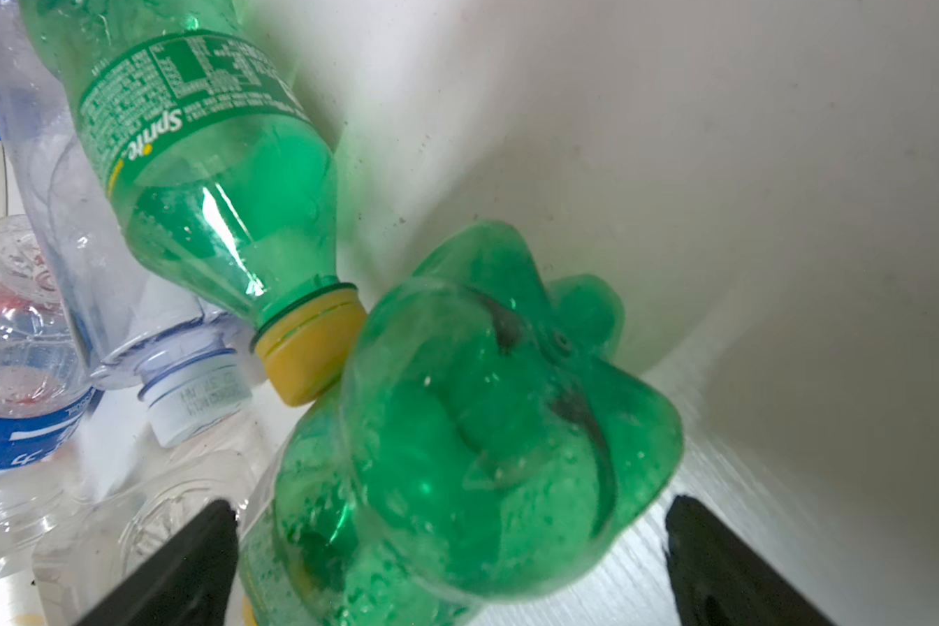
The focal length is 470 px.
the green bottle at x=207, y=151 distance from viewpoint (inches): 4.6
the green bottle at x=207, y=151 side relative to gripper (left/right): left
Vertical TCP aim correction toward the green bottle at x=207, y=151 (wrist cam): up
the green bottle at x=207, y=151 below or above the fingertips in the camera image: above
